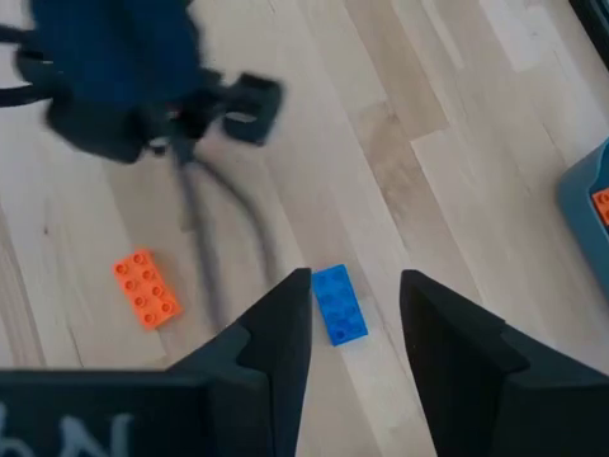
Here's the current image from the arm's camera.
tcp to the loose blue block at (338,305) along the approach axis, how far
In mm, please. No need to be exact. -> 214
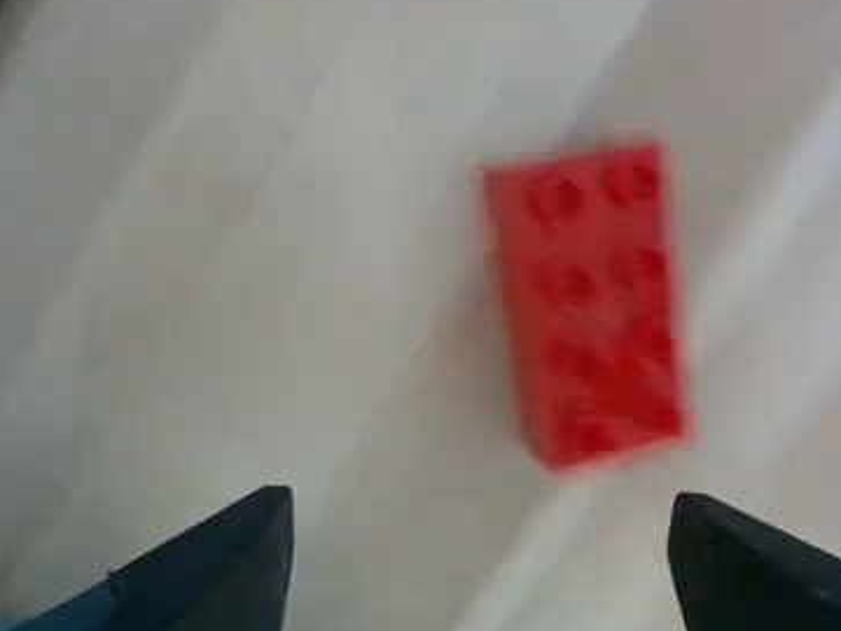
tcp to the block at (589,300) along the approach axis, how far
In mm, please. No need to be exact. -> 52
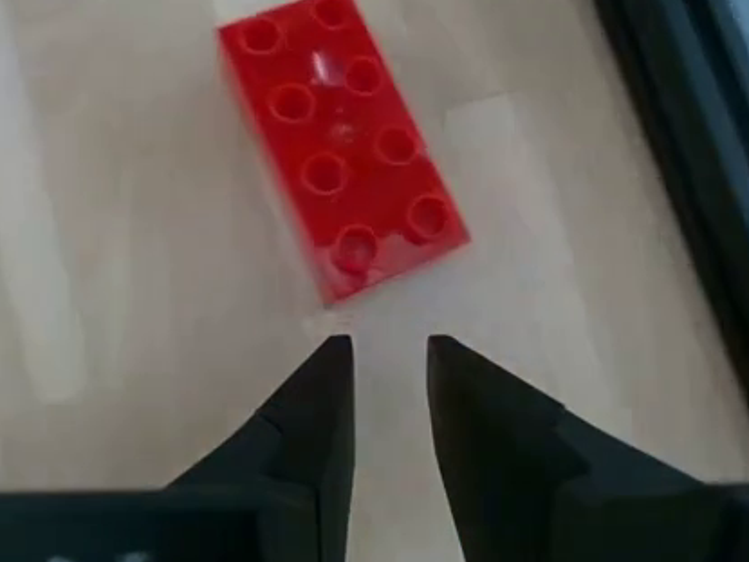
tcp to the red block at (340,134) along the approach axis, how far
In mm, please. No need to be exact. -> 31
